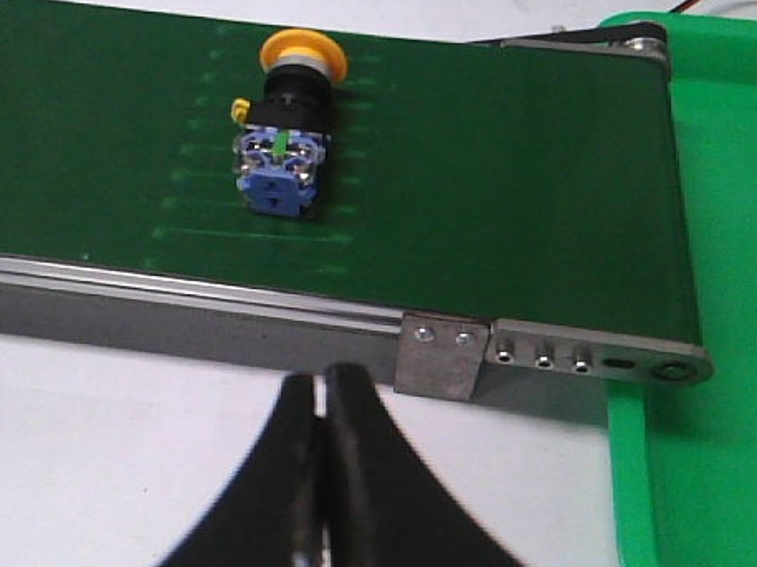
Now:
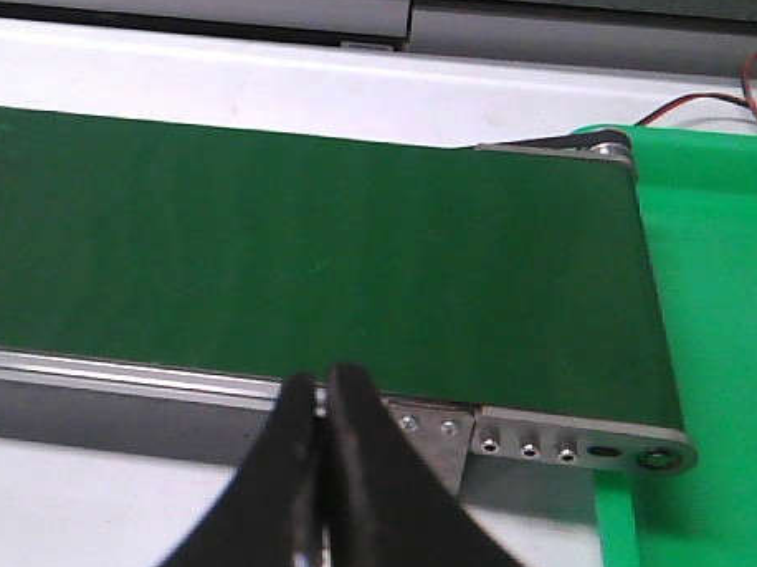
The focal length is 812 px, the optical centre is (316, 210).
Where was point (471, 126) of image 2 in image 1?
[498, 11]
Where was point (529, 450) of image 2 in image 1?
[544, 362]
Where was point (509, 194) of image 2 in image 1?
[536, 94]
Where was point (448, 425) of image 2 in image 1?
[463, 337]
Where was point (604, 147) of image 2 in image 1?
[638, 42]
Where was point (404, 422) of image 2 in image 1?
[419, 334]
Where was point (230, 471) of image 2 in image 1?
[246, 371]
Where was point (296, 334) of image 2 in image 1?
[311, 244]
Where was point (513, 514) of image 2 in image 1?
[524, 416]
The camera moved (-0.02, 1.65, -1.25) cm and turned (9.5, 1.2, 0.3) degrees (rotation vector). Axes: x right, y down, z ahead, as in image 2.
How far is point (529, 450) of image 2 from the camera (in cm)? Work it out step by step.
Same point in image 1: (544, 362)
Lens distortion: small
Without the rotation = (544, 362) rotated by (-9.5, -1.2, -0.3) degrees = (537, 505)
Parallax in y = 505 - 450 = 55 px
Pixels from centre = 505 - 210 = 295 px
Depth = (focal length * move down - pixels from centre * move ahead) / parallax = (812 * 1.65 - 295 * (-1.25)) / 55 = (1339.8 - (-368.75)) / 55 = 1708.55 / 55 = 31.1 cm
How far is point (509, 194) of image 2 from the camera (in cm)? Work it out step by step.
Same point in image 1: (536, 94)
Lens distortion: small
Without the rotation = (536, 94) rotated by (-9.5, -1.2, -0.3) degrees = (515, 229)
Parallax in y = 229 - 194 = 35 px
Pixels from centre = 229 - 210 = 19 px
Depth = (focal length * move down - pixels from centre * move ahead) / parallax = (812 * 1.65 - 19 * (-1.25)) / 35 = (1339.8 - (-23.75)) / 35 = 1363.55 / 35 = 39.0 cm
